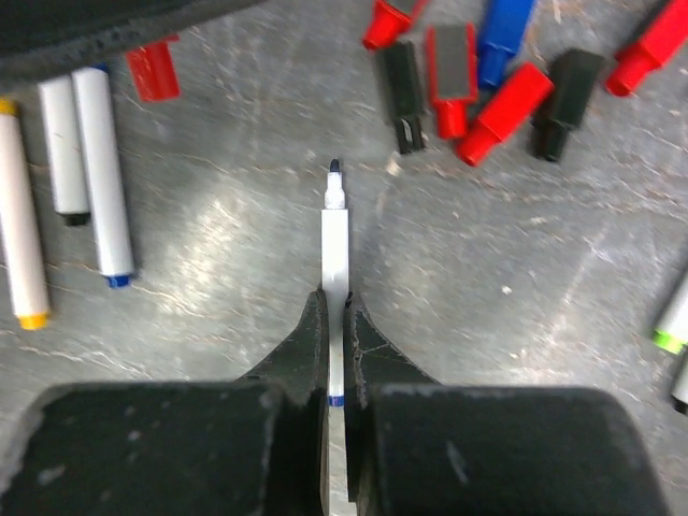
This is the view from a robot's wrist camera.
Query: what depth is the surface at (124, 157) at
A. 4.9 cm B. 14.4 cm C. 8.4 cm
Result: B
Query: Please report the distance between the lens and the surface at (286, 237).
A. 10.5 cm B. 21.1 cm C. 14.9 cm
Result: C
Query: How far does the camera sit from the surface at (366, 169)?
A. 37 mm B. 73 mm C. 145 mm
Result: C
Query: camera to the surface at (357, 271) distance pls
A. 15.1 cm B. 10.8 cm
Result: A
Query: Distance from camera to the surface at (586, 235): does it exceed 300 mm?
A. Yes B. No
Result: B
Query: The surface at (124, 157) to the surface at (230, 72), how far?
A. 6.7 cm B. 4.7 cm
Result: B
